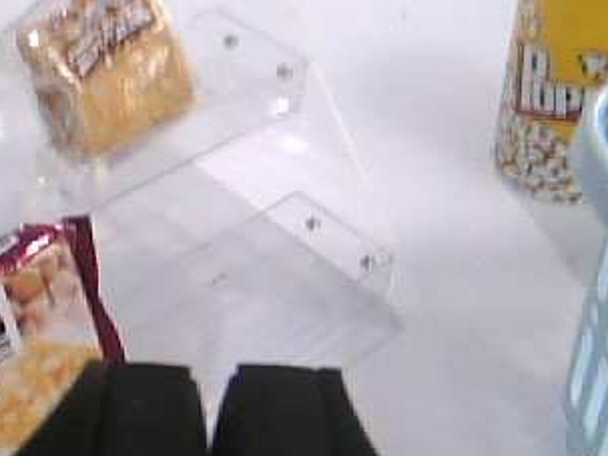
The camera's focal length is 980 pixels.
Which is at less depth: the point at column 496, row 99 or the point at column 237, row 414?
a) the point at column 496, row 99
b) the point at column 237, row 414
b) the point at column 237, row 414
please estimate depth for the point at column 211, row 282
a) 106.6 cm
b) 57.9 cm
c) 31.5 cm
b) 57.9 cm
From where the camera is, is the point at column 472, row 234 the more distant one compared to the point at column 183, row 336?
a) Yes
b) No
a) Yes
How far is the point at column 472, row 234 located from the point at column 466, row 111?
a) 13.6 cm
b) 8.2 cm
a) 13.6 cm
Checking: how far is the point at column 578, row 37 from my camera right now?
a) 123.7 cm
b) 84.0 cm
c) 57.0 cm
c) 57.0 cm
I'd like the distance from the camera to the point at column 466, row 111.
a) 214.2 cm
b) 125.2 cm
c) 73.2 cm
c) 73.2 cm
